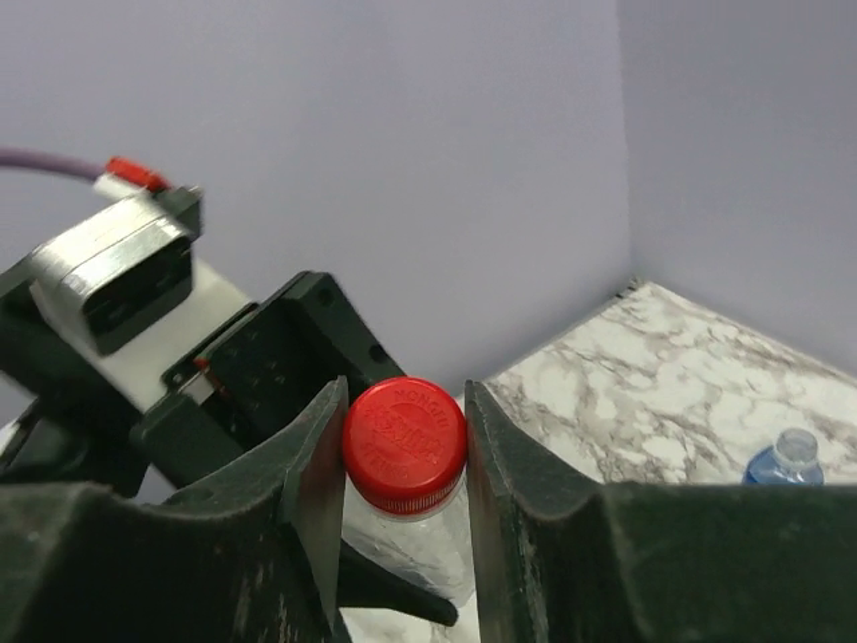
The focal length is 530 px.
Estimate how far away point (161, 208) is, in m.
0.176
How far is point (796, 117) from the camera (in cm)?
59.4
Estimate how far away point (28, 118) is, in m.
0.464
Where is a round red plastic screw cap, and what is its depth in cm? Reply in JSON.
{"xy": [406, 427], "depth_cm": 12.4}
